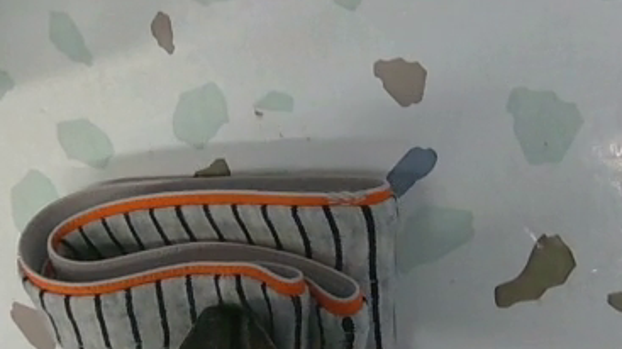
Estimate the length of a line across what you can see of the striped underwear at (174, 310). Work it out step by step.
Physical size ≈ 7.8 cm
Edge pixels: (43, 310), (392, 310)
Size in the image = 392 - 43 = 349 px
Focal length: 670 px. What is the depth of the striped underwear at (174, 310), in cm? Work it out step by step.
Depth = focal length · physical size / size in the image = 670 · 7.8 / 349 = 15.0 cm
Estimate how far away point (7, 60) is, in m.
0.160
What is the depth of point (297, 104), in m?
0.140
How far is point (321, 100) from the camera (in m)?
0.138
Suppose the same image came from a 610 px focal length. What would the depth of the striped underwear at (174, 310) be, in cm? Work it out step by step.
Depth = focal length · physical size / size in the image = 610 · 7.8 / 349 = 13.6 cm
